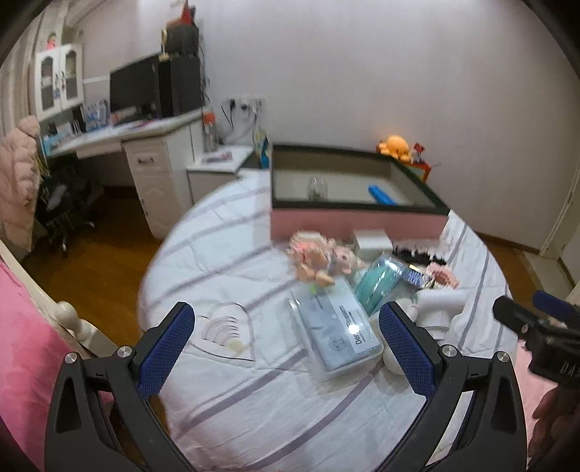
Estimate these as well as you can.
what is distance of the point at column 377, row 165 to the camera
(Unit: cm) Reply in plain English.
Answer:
From the lens, the point at column 377, row 165 is about 46cm away.
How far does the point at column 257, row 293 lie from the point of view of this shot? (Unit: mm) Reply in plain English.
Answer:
The distance between the lens and the point at column 257, row 293 is 225mm.
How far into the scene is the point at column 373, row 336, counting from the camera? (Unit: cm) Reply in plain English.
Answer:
Looking through the camera, the point at column 373, row 336 is about 16cm away.
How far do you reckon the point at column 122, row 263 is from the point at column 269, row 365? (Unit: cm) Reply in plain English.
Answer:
The actual distance between the point at column 122, row 263 and the point at column 269, row 365 is close to 140cm.
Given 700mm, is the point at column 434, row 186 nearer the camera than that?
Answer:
no
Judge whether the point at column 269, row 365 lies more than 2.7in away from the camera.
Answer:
yes
